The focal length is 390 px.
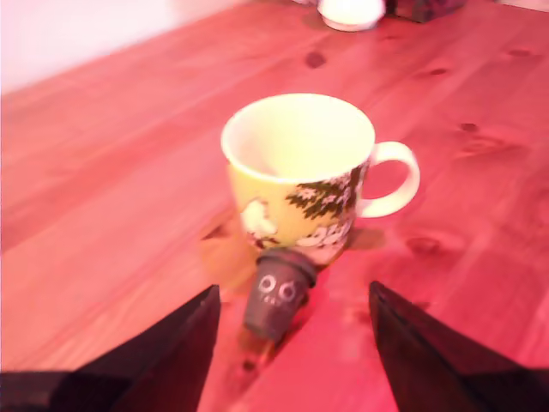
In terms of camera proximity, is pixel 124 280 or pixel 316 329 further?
pixel 124 280

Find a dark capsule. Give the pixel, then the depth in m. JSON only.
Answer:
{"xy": [276, 295], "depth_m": 0.205}

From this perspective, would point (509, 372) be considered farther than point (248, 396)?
No

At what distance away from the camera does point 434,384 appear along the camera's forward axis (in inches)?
3.38

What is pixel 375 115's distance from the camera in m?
0.369

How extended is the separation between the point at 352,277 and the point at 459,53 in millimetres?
348

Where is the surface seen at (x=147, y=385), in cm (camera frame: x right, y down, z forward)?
(-2.6, 3.7, 8.2)

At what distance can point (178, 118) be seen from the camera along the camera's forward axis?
38.8 centimetres

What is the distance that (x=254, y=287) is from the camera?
0.214m

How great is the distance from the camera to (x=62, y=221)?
11.45 inches

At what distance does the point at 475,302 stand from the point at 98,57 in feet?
1.621

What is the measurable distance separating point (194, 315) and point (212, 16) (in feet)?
1.898

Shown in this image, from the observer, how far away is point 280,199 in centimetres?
19.8

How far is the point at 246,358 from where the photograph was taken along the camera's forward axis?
207 millimetres

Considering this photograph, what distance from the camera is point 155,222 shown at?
0.284m

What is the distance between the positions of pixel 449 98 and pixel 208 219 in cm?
26.8

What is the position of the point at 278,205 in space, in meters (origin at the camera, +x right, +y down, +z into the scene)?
(0.003, 0.000, 0.201)

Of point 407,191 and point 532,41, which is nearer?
point 407,191

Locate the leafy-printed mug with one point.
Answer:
[300, 176]
